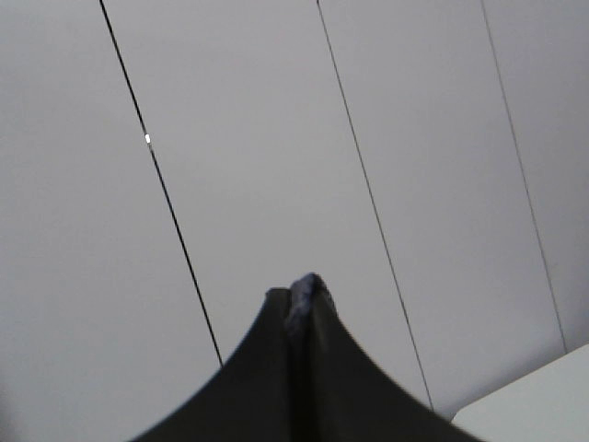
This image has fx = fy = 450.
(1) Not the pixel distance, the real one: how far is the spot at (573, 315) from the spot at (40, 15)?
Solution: 135.0 cm
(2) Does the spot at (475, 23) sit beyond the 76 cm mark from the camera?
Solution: yes
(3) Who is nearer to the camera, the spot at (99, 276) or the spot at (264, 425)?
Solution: the spot at (264, 425)
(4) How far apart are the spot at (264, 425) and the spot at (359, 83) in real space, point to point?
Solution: 96.0 cm
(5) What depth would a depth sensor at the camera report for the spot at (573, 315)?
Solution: 116.1 cm
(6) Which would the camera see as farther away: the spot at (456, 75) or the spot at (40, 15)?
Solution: the spot at (456, 75)
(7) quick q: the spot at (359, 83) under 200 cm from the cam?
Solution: yes
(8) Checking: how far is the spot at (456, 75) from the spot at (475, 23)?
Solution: 12.6 cm
